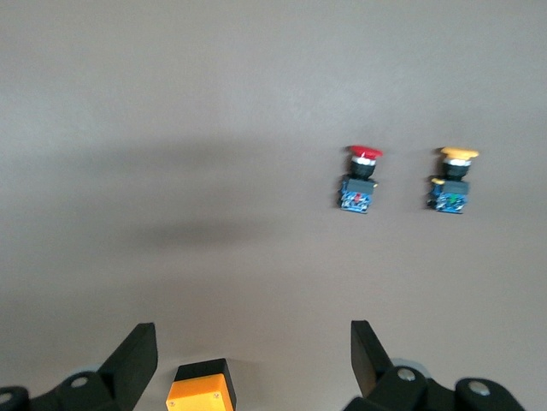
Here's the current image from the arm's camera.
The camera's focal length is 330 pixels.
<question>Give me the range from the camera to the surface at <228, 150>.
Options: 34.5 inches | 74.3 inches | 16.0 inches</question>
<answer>16.0 inches</answer>
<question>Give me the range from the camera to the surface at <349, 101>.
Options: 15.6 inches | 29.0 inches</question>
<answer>15.6 inches</answer>
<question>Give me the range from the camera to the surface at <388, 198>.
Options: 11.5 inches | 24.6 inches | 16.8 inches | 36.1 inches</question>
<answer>16.8 inches</answer>
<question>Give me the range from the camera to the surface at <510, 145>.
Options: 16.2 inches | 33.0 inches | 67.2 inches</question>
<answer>16.2 inches</answer>
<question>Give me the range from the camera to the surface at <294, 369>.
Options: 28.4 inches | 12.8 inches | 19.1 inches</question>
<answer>19.1 inches</answer>
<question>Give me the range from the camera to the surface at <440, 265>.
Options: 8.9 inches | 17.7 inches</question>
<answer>17.7 inches</answer>
